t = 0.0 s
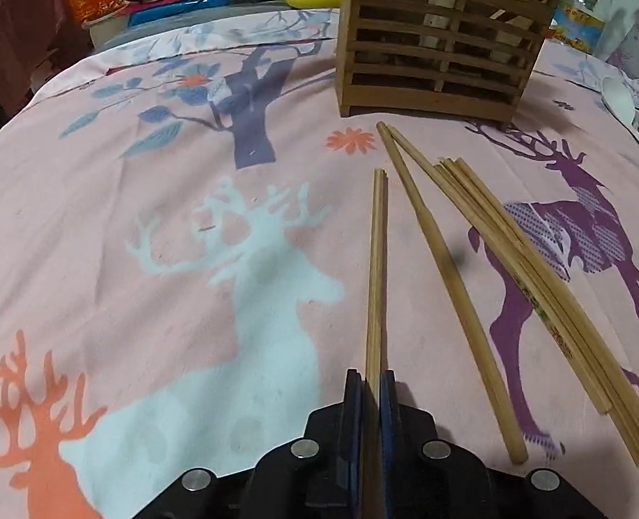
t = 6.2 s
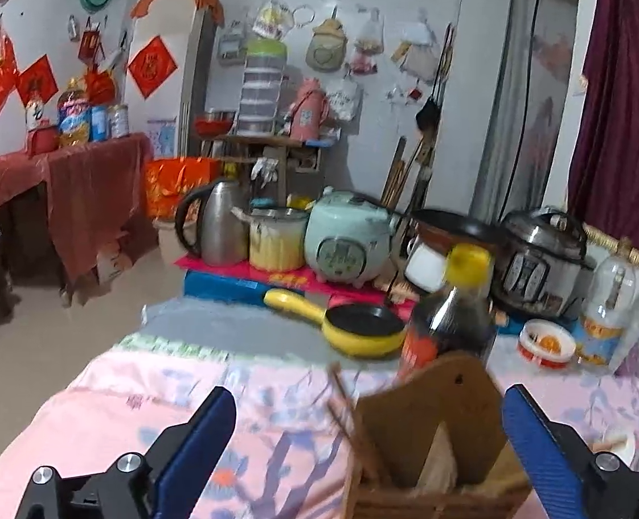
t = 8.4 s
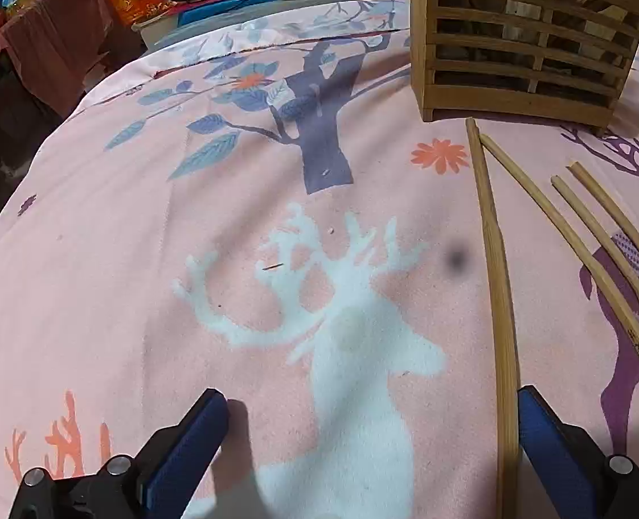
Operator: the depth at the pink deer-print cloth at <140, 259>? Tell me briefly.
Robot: 6.2 in from the camera.
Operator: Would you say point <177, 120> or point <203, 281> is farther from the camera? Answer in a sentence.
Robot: Point <177, 120> is the farther one.
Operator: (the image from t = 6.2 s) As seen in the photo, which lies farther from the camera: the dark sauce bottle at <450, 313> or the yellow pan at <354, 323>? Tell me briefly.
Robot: The yellow pan, by depth.
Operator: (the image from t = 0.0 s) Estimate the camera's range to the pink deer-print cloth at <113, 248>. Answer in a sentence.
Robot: It's 6.1 in away.
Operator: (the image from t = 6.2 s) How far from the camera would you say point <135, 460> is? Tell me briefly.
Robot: About 2.7 in from the camera.
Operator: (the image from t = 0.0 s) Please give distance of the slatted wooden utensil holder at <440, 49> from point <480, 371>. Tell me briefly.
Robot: Estimated: 8.2 in.
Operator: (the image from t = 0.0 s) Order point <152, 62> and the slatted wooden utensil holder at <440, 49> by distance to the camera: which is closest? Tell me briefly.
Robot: Should be the slatted wooden utensil holder at <440, 49>.
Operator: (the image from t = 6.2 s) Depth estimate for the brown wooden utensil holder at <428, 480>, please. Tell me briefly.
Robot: Close to 8.5 in.
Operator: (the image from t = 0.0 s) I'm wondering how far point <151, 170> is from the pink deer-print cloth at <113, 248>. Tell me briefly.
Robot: ~2.3 in
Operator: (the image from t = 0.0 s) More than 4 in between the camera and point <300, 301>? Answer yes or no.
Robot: yes
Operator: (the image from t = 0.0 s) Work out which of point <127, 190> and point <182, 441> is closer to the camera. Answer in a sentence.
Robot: Point <182, 441> is the nearer one.
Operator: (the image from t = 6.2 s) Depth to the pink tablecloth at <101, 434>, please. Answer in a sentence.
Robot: The camera is 12.9 in from the pink tablecloth at <101, 434>.
